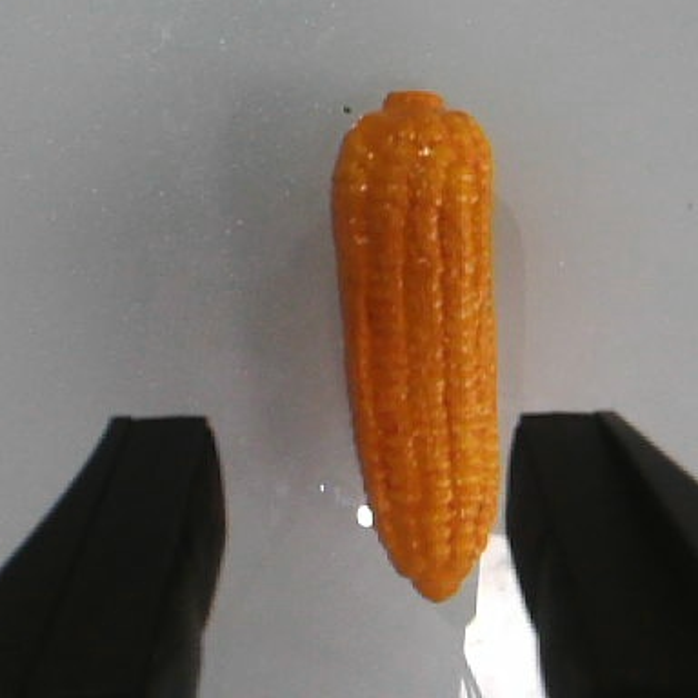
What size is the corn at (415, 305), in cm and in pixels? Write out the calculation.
Physical size ≈ 14.1 cm
Opposite edges: (410, 91), (422, 593)
Apparent size = √((422 − 410)² + (593 − 91)²) = 502 px
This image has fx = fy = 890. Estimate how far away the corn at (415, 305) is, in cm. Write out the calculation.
Distance = focal length × physical size / apparent size = 890 × 14.1 / 502 = 25.0 cm
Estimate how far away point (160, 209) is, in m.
0.291
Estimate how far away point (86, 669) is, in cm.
7.5
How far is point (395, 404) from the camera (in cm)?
24.1
